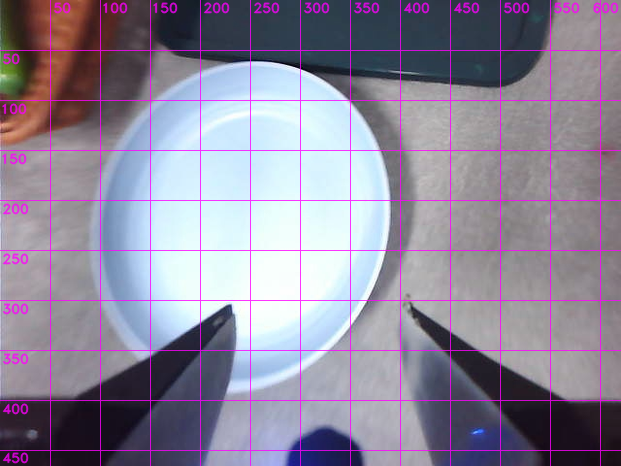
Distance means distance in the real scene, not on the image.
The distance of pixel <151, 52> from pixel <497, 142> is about 26.0 cm.
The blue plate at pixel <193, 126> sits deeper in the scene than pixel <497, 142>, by 6.4 cm.
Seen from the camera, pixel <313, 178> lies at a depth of 28.3 cm.
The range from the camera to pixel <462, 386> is 9.0 cm.
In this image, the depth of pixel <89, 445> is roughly 6.0 cm.
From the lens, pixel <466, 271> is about 24.7 cm away.
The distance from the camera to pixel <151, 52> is 33.7 cm.
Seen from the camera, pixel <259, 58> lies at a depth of 30.3 cm.
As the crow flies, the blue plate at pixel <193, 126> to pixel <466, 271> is 21.1 cm.
